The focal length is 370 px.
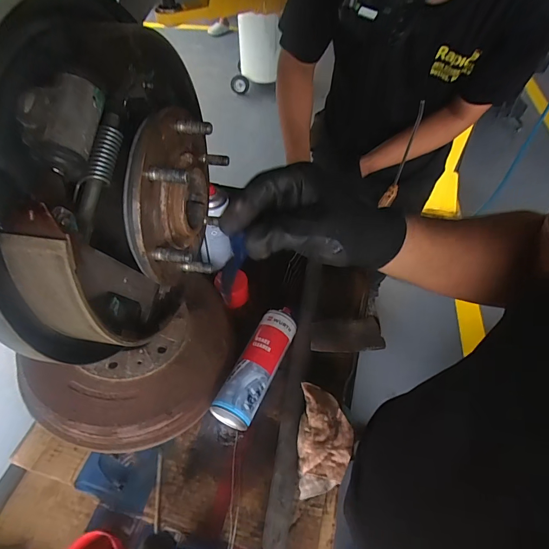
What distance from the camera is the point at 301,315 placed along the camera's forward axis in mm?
772

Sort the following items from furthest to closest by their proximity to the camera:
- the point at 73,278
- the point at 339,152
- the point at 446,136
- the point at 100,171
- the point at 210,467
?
the point at 339,152
the point at 446,136
the point at 210,467
the point at 100,171
the point at 73,278

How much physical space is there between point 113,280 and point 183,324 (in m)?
0.264

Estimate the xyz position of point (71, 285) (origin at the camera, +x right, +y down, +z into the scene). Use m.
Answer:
(-0.144, 0.008, 0.261)

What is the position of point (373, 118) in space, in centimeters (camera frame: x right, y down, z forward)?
(24.3, -38.2, 90.6)

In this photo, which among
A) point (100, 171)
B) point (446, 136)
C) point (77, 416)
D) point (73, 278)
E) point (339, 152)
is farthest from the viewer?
point (339, 152)

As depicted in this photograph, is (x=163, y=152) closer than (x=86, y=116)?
No

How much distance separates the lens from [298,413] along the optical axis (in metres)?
0.575

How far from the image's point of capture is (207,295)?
64.8cm

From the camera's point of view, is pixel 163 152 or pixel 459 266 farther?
pixel 459 266

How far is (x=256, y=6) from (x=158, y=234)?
3.512 feet

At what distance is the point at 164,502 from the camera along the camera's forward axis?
0.521 m

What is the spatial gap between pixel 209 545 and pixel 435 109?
94.5 cm

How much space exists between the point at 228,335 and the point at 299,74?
0.627 metres

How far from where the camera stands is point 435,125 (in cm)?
84.7

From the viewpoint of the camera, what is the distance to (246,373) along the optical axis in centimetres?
57.8

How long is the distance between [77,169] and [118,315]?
0.139m

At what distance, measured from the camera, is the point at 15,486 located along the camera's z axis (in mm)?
543

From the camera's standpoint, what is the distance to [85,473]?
0.545 metres

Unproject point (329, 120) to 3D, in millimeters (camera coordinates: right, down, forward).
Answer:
(146, -405, 969)

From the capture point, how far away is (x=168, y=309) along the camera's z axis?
0.436m

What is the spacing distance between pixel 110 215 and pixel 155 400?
0.293 meters

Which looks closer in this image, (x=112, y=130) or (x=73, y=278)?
(x=73, y=278)
